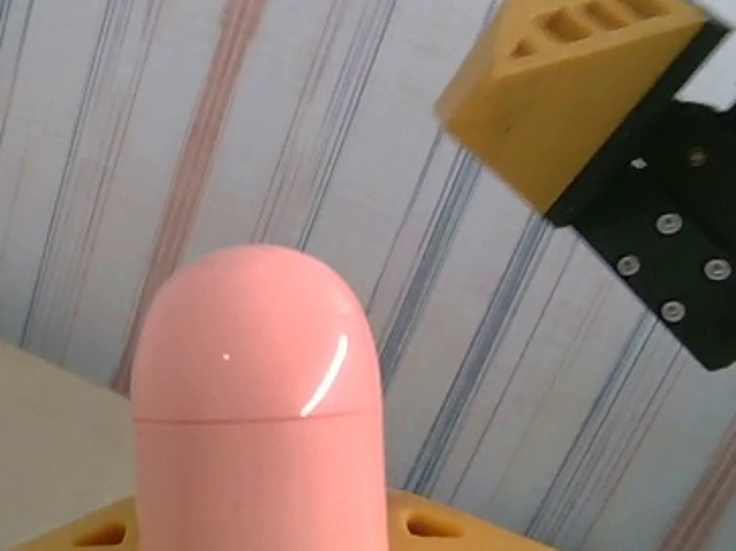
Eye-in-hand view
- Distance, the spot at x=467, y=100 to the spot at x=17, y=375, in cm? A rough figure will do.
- My estimate is 62 cm.
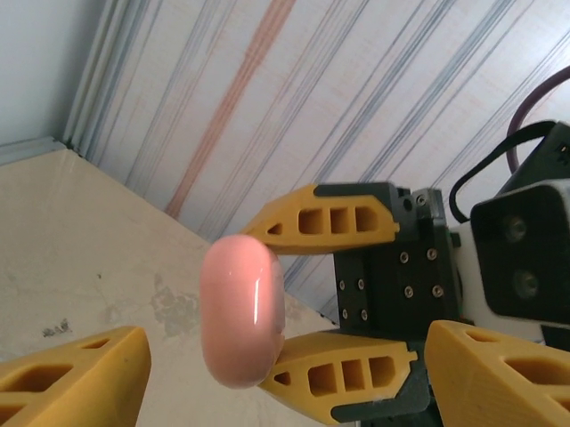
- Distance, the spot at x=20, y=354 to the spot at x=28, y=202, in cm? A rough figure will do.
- My estimate is 26 cm.
